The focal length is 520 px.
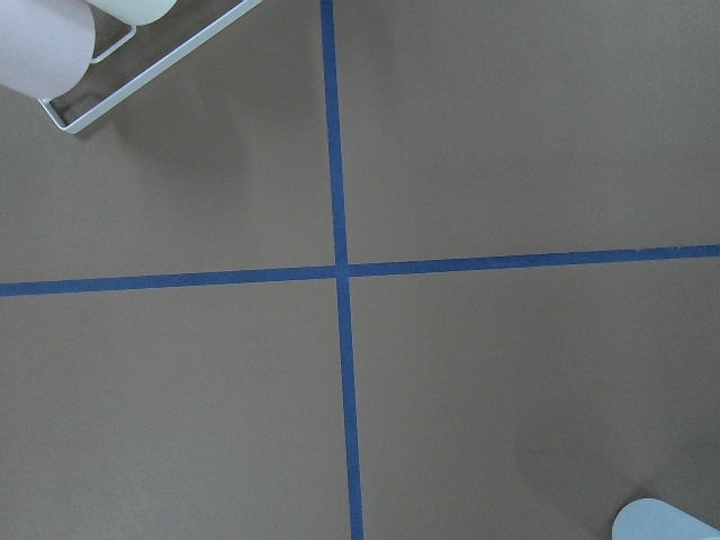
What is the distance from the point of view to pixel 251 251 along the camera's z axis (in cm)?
39.9

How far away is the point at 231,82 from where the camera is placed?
39.3 cm

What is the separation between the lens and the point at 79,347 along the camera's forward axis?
400 mm

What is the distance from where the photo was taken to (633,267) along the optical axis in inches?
16.03

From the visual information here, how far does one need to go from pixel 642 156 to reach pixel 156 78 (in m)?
0.38

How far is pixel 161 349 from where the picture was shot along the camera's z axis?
0.40 metres

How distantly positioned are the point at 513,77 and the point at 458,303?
17.7 cm

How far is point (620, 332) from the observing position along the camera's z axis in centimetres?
40.9

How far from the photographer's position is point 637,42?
0.40m

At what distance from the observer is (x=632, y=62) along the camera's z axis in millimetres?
400

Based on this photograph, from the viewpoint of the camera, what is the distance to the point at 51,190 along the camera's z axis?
394 mm

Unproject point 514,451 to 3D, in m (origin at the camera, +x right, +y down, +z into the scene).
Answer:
(0.121, 0.141, 0.412)

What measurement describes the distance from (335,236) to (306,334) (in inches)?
3.10

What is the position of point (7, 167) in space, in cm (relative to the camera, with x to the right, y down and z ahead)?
(-26.6, -8.0, 39.3)

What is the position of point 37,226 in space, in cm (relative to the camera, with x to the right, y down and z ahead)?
(-24.4, -3.5, 39.5)

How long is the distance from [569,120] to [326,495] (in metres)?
0.35

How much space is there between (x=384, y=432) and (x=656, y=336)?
8.92 inches

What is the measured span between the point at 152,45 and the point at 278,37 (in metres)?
0.09
